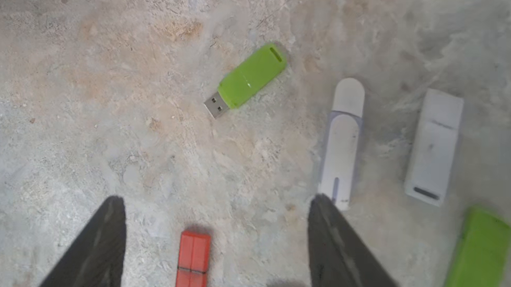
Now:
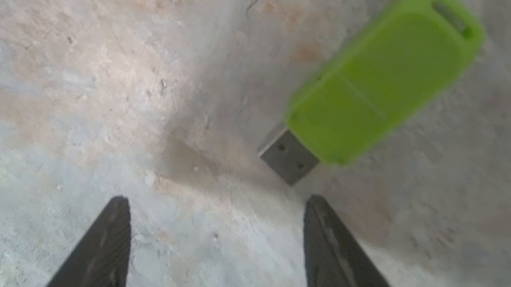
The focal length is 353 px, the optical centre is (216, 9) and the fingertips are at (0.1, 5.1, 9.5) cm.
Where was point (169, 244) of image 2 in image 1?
[147, 162]
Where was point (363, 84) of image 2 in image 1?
[246, 74]
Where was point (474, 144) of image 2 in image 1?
[285, 110]
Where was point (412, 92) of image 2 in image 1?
[262, 77]
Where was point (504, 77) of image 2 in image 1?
[295, 83]
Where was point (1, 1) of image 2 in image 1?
[105, 27]
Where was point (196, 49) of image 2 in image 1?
[186, 60]
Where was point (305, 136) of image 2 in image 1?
[223, 94]
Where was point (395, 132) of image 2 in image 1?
[258, 103]
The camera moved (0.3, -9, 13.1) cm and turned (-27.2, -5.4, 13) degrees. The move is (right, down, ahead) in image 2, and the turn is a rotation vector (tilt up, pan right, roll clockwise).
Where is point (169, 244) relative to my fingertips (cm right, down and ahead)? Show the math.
Same point in image 1: (147, 162)
Lens distortion: small
With the camera's turn undone = (147, 162) rotated by (27.2, 5.4, -13) degrees = (200, -7)
Shift in y = -7 - 244 = -251 px
Pixels from centre = -7 - 9 = -16 px
Depth = (focal length * move down - pixels from centre * move ahead) / shift = (353 * (-9) - (-16) * 13.1) / (-251) = (-3177 - (-209.6)) / (-251) = -2967.4 / (-251) = 11.8 cm
Right of the camera ~ -1.6 cm
Down from the camera ~ 7.3 cm
From the fingertips = (right, down, depth) - fingertips = (-1.6, 7.3, 11.8) - (0.1, 5.1, 9.5) = (-1.7, 2.2, 2.3) cm
Between the fingers? no
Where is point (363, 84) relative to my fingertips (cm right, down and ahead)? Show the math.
Same point in image 1: (246, 74)
Lens distortion: small
With the camera's turn undone = (246, 74) rotated by (27.2, 5.4, -13) degrees = (276, -109)
Shift in y = -109 - 84 = -193 px
Pixels from centre = -109 - 9 = -118 px
Depth = (focal length * move down - pixels from centre * move ahead) / shift = (353 * (-9) - (-118) * 13.1) / (-193) = (-3177 - (-1545.8)) / (-193) = -1631.2 / (-193) = 8.5 cm
Right of the camera = (x - centre x) * depth / focal length = (363 - 216) * 8.5 / 353 = 3.5 cm
Down from the camera = (y - centre y) * depth / focal length = (84 - 9) * 8.5 / 353 = 1.8 cm
From the fingertips = (right, down, depth) - fingertips = (3.5, 1.8, 8.5) - (0.1, 5.1, 9.5) = (3.4, -3.3, -1.0) cm
Between the fingers? no
